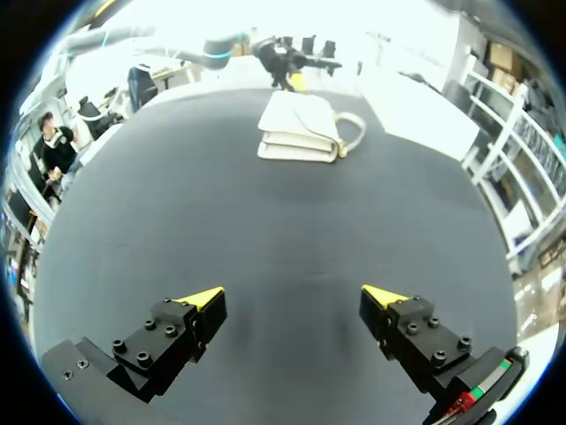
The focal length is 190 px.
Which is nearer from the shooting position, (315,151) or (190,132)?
(315,151)

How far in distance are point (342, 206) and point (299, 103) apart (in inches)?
8.94

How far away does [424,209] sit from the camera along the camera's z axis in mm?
275

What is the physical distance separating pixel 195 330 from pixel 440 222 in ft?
1.217

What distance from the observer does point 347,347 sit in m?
0.159

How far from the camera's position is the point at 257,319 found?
17.3 cm

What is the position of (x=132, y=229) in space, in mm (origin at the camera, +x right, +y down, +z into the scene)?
(-252, 15, 217)

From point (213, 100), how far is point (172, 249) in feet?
1.757

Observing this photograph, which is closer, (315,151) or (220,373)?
(220,373)

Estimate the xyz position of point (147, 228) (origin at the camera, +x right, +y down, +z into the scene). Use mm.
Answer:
(-217, 13, 221)

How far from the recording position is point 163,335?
0.170ft

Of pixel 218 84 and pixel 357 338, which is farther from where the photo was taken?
pixel 218 84

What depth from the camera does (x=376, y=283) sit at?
0.660 ft

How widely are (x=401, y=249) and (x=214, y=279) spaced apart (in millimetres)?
245

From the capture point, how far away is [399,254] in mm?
224

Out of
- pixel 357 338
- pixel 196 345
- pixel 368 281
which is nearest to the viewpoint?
pixel 196 345

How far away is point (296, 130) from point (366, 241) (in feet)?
0.640

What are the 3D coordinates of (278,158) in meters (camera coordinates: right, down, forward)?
(-0.024, -0.106, 0.314)

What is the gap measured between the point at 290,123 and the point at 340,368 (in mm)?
341

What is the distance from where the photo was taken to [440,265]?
216 millimetres

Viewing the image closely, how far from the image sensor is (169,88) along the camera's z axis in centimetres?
170.7

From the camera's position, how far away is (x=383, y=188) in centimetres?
29.3

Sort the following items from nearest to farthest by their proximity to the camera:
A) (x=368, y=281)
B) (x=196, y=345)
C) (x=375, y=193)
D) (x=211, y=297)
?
(x=196, y=345) → (x=211, y=297) → (x=368, y=281) → (x=375, y=193)
